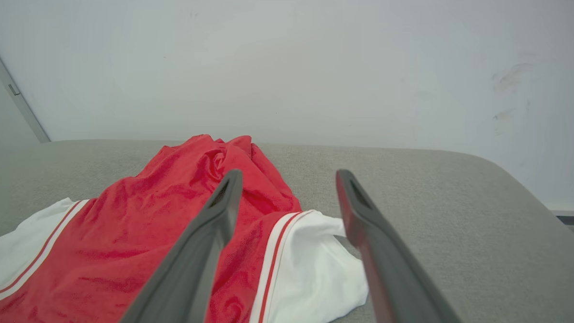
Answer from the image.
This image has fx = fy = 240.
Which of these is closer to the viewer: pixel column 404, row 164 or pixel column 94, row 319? Pixel column 94, row 319, it seems.
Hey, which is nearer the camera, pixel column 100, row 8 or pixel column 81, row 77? It looks like pixel column 100, row 8 is nearer.
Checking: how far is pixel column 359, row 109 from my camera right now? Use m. I'd estimate 0.604 m.
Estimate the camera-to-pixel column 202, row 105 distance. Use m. 0.654 m.
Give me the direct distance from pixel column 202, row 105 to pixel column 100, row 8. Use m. About 0.329 m apart.
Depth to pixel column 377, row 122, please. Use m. Somewhere near 0.616 m.
